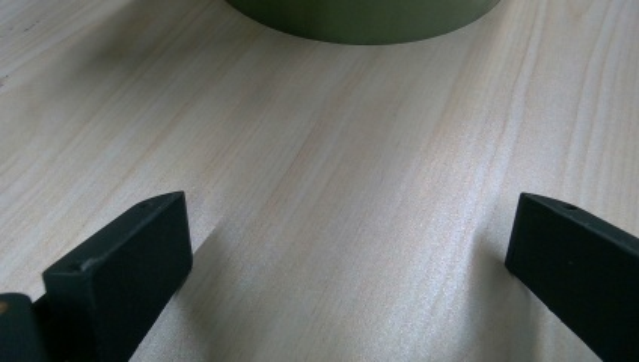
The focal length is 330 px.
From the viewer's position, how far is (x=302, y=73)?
5.22 inches

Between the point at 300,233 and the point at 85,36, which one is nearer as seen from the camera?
the point at 300,233

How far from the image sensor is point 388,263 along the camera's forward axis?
0.10m

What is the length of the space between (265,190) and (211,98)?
0.151 ft

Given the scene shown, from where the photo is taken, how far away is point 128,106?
125mm

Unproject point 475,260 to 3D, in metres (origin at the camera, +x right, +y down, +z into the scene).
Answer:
(0.047, 0.024, 0.099)

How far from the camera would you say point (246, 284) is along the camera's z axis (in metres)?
0.10

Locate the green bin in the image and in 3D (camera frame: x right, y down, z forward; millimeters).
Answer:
(362, 20), at (17, -64, 129)

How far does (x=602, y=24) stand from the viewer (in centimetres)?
14.7

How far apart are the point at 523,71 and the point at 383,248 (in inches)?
3.86

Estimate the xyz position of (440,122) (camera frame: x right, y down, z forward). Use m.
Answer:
(0.045, -0.022, 0.122)

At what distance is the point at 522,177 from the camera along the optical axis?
11.2 cm

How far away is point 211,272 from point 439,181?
7.9cm

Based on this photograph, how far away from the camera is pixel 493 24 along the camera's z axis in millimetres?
147

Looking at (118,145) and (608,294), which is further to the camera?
(118,145)

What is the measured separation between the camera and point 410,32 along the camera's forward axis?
136 millimetres

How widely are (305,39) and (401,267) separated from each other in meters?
0.10

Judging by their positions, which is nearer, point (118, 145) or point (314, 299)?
point (314, 299)
